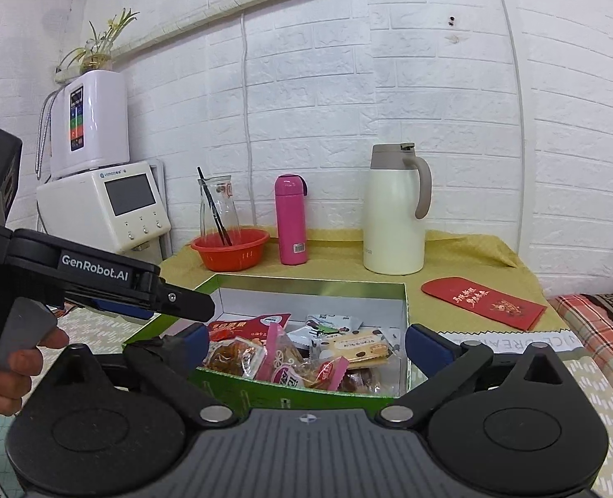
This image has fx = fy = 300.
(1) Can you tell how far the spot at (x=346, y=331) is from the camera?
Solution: 0.345 metres
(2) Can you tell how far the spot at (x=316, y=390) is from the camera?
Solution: 0.211 metres
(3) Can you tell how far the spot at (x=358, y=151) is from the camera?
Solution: 0.676 metres
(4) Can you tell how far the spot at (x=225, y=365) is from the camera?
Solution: 0.279 metres
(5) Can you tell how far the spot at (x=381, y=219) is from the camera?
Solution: 0.591 metres
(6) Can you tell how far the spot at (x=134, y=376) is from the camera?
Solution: 0.073 metres
